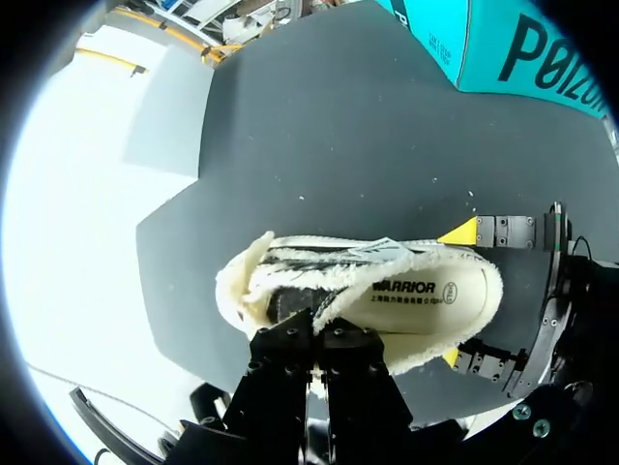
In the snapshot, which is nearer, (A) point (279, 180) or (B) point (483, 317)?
(B) point (483, 317)

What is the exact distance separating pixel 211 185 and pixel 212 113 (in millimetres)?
150

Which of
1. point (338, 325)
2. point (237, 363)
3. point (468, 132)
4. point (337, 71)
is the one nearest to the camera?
point (338, 325)

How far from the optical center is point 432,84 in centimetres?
14.7

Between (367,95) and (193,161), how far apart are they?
0.910ft

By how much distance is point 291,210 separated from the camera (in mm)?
214

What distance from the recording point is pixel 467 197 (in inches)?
5.67

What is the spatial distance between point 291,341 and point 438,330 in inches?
4.87

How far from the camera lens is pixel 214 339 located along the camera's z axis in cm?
27.3

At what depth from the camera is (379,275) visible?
0.09 meters

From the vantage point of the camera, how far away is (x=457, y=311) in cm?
12.5

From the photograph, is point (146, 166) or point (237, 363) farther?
point (237, 363)

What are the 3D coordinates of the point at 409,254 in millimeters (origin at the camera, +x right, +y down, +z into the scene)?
(56, 9, 112)

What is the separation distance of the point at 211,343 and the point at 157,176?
281 mm

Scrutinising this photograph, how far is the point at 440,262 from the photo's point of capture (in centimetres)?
11.1

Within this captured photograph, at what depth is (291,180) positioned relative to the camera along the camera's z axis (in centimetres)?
21.5

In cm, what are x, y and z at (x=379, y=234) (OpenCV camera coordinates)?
(5.8, -0.3, 17.8)

